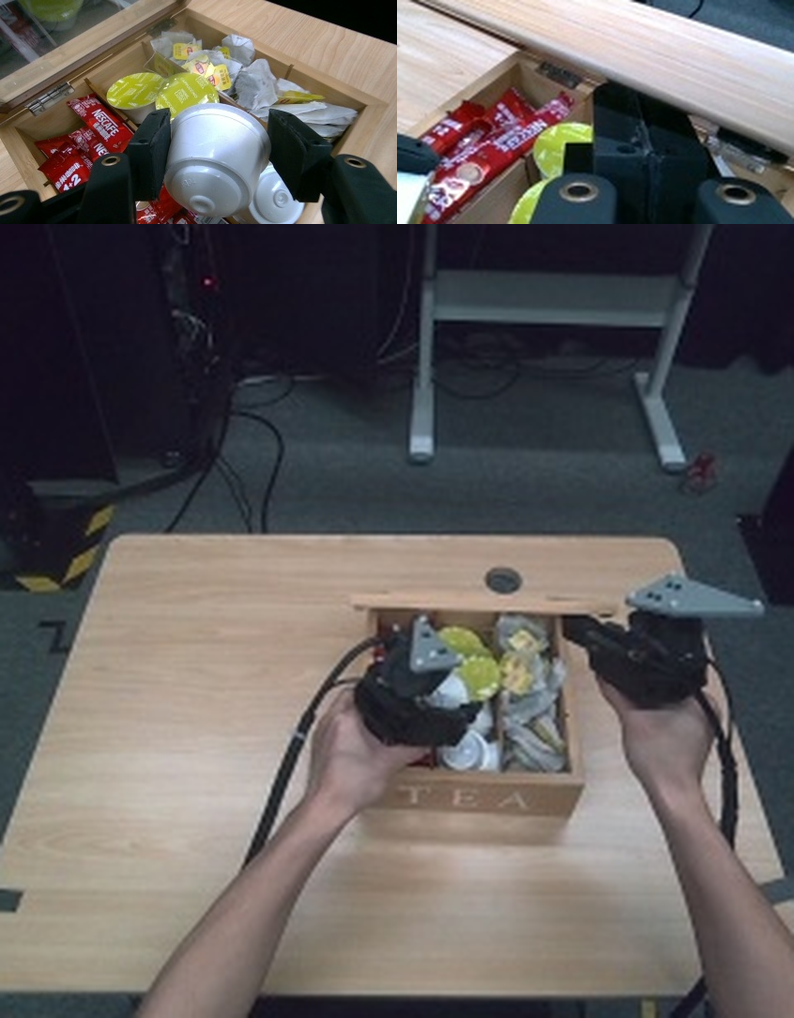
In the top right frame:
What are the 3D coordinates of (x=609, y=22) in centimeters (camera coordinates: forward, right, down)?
(8.7, 0.3, -1.7)

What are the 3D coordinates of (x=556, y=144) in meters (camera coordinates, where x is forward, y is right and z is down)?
(0.283, -0.024, 0.019)

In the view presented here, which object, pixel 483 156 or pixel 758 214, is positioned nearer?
pixel 758 214

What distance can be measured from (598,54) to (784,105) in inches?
1.29

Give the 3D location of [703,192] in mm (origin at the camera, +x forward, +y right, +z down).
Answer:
(74, 17, 13)

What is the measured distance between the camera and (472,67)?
46.8 cm

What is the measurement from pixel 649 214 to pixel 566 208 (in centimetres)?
2.0

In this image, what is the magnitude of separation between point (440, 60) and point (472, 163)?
240 mm

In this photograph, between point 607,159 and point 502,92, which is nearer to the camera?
point 607,159

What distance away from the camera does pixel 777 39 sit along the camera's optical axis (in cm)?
152.8

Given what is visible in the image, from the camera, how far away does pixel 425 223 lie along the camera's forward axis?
0.24m

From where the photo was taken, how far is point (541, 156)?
0.27 m

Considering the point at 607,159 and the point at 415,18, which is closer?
the point at 607,159

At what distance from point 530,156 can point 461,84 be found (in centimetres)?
19.7

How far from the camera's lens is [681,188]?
0.268 ft

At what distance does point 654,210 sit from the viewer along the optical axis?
0.271 feet

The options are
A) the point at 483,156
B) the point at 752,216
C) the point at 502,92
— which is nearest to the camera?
the point at 752,216

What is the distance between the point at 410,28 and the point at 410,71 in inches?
3.19

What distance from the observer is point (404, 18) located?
54.4cm

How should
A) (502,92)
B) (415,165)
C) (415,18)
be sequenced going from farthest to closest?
(415,18)
(502,92)
(415,165)

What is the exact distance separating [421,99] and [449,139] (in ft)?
0.56

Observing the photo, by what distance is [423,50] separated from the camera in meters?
0.49

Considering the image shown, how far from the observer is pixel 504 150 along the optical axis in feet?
0.93
